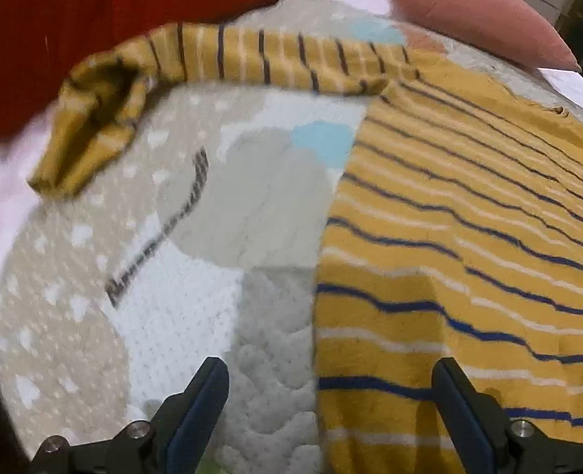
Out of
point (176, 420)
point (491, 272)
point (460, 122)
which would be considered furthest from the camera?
point (460, 122)

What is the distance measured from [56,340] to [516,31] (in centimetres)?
74.5

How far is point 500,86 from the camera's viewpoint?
34.6cm

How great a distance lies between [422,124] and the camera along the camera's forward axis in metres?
0.257

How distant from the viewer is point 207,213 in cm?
17.9

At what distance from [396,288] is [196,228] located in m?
0.107

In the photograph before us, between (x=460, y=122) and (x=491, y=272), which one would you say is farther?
(x=460, y=122)

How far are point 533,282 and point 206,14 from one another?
47.7 cm

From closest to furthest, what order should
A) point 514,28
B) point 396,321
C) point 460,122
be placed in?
1. point 396,321
2. point 460,122
3. point 514,28

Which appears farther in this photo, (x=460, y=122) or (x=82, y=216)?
(x=460, y=122)

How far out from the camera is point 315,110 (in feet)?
0.850

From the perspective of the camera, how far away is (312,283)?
0.155 metres

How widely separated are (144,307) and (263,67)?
0.227 metres

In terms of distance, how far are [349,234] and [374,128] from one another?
117 millimetres

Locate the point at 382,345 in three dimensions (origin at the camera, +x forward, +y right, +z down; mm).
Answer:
(125, 37, 44)

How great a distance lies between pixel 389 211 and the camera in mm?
184

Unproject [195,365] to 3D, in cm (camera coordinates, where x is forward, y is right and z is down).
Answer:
(12.9, -4.2, 5.4)

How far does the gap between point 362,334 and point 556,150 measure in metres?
0.345

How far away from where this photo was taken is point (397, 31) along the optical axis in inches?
16.42

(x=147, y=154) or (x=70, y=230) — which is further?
(x=147, y=154)

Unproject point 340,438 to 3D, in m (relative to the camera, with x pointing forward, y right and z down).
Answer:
(0.106, 0.017, 0.076)

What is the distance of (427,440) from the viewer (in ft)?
0.323

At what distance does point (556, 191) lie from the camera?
229mm
